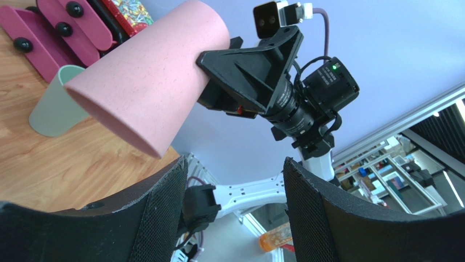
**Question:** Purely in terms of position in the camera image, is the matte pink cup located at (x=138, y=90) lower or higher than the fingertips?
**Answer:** higher

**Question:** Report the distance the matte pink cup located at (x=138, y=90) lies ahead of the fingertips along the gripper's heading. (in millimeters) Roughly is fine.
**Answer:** 43 mm

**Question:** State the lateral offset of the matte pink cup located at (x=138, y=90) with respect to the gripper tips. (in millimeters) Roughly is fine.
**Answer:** left: 66 mm

